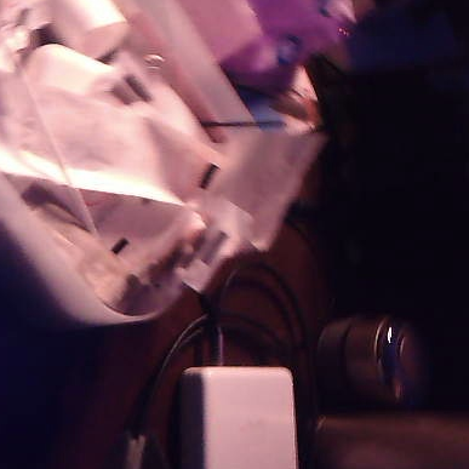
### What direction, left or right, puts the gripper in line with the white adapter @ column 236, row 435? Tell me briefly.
Right.

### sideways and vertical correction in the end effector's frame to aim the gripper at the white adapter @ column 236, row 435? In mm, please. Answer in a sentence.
Move 35 mm to the right and 207 mm down.

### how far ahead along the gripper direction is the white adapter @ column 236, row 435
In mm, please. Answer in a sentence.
That'd be 164 mm.

